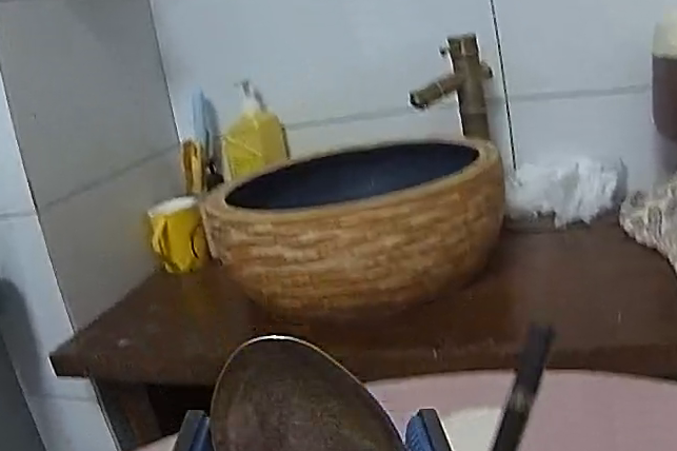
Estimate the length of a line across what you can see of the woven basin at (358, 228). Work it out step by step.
True span ~ 35.8 cm
Opposite edges: (210, 256), (506, 210)
Apparent span = sqrt((506 - 210)**2 + (256 - 210)**2) = 300 px
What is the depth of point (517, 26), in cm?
91.6
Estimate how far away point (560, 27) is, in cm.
89.5
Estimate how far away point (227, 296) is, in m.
0.904
